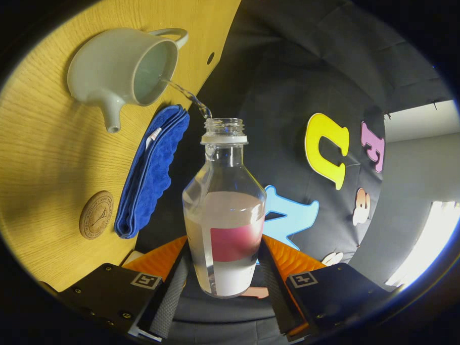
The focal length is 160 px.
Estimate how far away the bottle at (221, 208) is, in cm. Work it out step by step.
Actual span ≈ 4.6 cm
Opposite edges: (183, 208), (264, 208)
Span in pixels = 264 - 183 = 81 px
Distance = focal length * actual span / span in pixels = 160 * 4.6 / 81 = 9.1 cm
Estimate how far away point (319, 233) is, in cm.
48.9
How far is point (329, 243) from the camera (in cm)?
51.2
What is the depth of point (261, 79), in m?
0.49
